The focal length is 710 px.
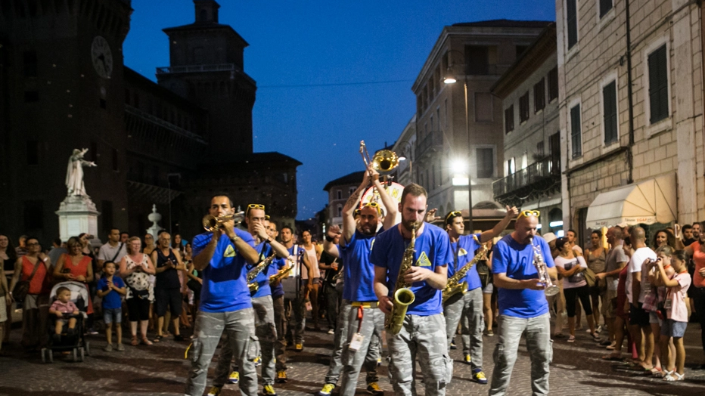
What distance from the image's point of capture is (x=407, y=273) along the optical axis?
14.7 ft

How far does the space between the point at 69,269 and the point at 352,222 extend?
6.13 meters

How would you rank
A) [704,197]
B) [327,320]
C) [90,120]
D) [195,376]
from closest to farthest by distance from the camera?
[195,376], [704,197], [327,320], [90,120]

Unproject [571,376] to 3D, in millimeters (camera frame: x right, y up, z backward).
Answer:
(2546, -2080, -8322)

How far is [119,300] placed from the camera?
37.2 ft

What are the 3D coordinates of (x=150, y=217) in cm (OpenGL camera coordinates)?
(-1238, -118, -4373)

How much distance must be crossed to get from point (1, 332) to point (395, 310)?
27.7 feet

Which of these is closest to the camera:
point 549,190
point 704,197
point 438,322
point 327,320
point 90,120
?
point 438,322

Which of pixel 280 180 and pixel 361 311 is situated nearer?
pixel 361 311

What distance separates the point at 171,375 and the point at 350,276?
3.44 meters

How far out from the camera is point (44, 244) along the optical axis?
42217 mm

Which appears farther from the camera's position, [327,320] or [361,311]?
[327,320]

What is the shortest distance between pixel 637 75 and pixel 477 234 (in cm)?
1004

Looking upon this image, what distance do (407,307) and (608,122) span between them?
15.6m

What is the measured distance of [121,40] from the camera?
168ft

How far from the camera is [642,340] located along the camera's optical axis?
8.62m

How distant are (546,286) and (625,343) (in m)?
5.86

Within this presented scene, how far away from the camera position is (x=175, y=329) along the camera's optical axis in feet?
40.8

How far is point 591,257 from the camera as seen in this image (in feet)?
40.5

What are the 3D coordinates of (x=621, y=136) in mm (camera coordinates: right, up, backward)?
(6676, 1531, -17761)

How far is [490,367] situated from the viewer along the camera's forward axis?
357 inches

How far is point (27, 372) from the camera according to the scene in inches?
363

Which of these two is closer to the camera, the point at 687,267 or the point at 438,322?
the point at 438,322
